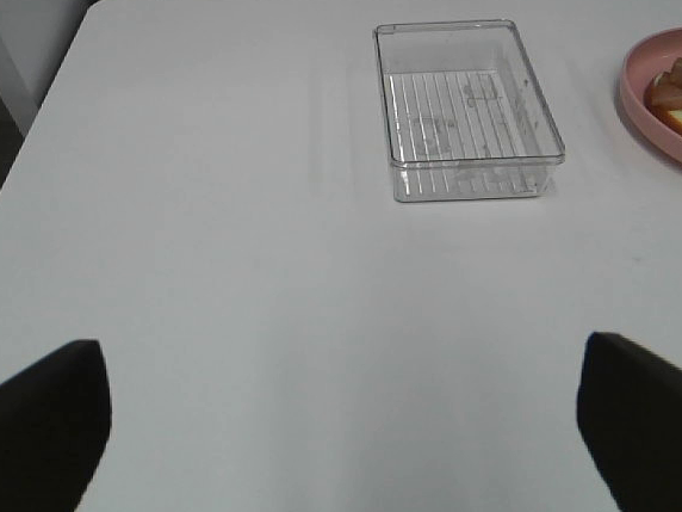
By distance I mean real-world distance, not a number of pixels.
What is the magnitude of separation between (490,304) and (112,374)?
0.852 ft

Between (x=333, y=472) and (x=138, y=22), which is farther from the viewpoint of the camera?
(x=138, y=22)

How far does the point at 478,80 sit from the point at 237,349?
35.7 centimetres

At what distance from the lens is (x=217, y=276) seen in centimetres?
43.7

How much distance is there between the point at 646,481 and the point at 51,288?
422 millimetres

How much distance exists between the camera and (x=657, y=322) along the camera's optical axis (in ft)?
1.344

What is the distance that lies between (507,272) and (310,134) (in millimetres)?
216

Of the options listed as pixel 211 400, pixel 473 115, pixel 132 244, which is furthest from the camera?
pixel 473 115

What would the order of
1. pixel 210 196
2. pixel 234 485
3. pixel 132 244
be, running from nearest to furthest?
pixel 234 485
pixel 132 244
pixel 210 196

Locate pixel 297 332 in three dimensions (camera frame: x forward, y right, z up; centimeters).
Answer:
(40.8, -3.0, -5.2)

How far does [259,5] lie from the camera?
2.171 ft

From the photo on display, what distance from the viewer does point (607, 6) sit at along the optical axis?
65.1cm

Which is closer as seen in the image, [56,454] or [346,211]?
[56,454]

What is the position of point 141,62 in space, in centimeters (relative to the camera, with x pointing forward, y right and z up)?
(59.8, -20.5, 19.8)

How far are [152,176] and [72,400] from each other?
42.0cm

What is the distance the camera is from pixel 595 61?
590 mm

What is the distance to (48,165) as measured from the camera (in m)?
0.510

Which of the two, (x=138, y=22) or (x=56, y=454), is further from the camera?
(x=138, y=22)

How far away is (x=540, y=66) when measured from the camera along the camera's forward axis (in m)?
0.586

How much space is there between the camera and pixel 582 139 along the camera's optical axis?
0.522 metres

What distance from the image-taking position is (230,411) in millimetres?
375

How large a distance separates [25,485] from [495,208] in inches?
16.71

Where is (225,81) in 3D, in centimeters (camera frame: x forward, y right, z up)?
(57.7, -11.4, 17.3)
